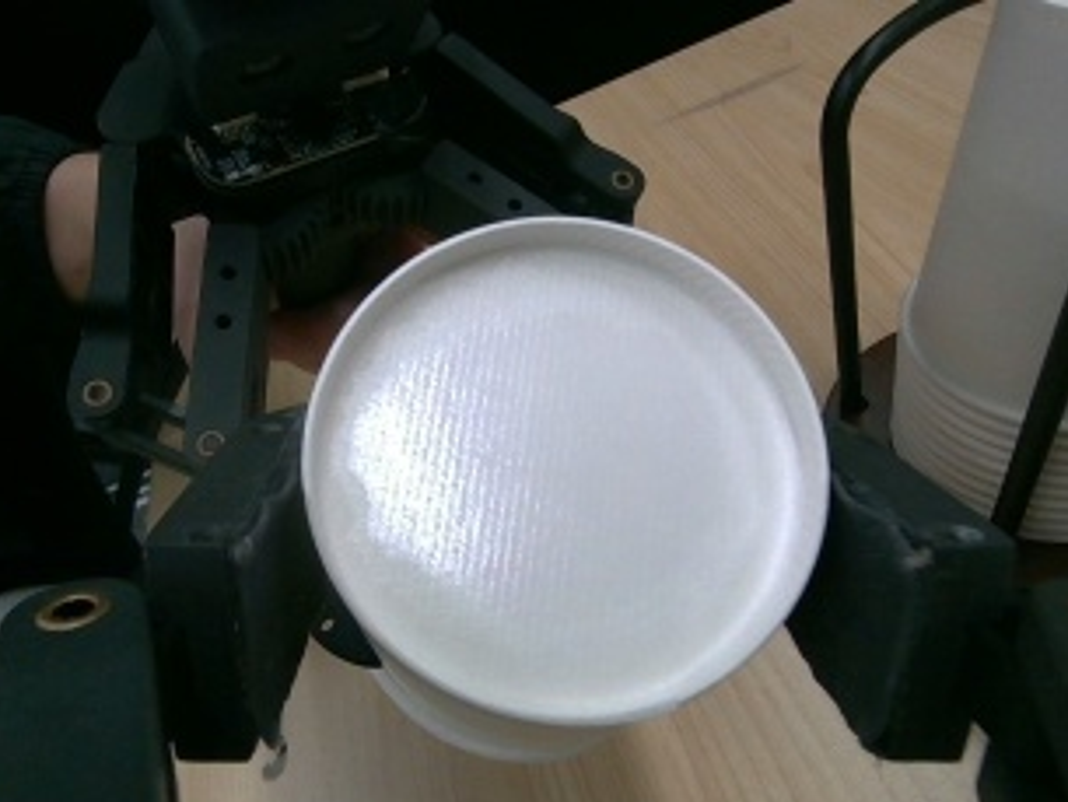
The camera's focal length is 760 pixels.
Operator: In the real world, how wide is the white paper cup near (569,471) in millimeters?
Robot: 53
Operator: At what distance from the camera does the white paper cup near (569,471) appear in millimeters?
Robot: 80
